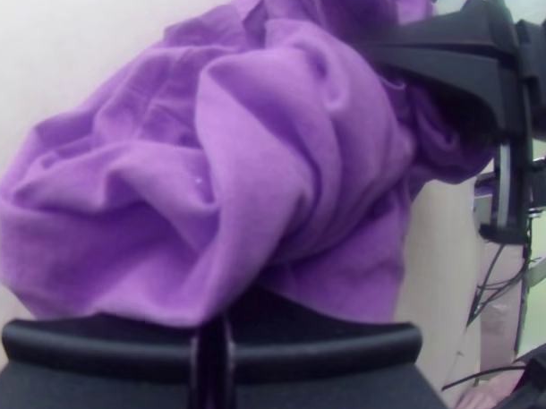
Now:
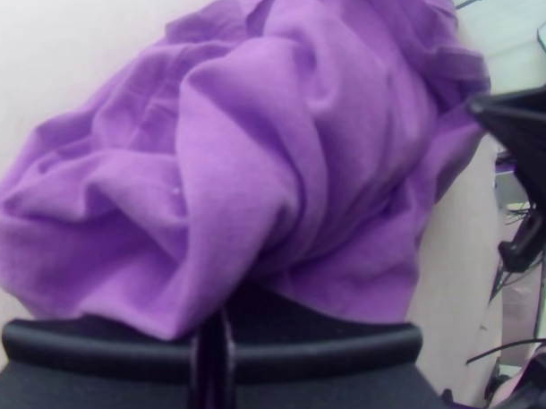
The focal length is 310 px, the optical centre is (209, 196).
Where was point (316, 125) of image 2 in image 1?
moved
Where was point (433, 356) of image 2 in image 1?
hidden
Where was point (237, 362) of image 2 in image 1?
on the gripper
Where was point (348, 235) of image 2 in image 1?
on the gripper
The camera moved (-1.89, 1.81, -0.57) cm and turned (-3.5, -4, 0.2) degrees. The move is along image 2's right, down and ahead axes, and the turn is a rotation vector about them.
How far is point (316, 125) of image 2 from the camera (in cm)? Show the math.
In image 1: it moved, so can't triangulate
Depth by eye ~ 8.0 cm
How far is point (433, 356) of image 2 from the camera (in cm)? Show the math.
In image 1: hidden, so can't triangulate
Depth by eye ~ 16.1 cm
